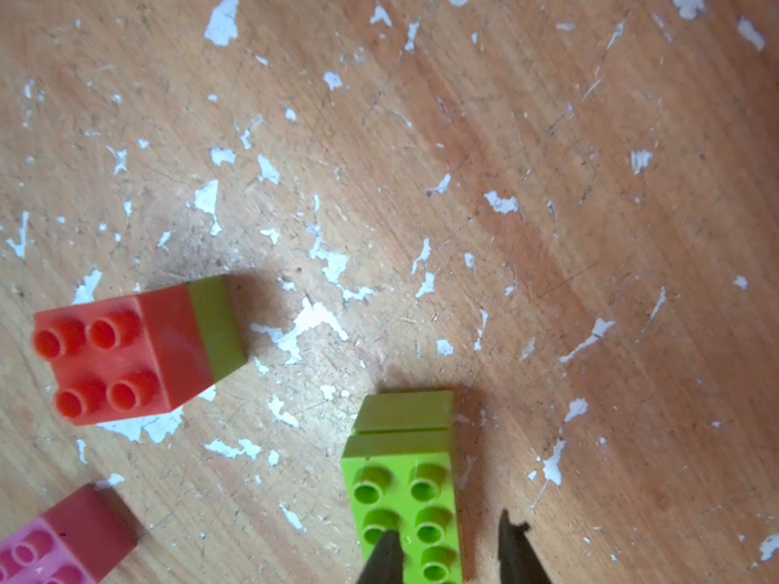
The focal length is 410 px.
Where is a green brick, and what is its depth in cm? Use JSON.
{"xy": [410, 517], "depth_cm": 12.2}
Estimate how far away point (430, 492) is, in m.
0.120
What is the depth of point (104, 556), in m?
0.158
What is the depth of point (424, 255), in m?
0.139
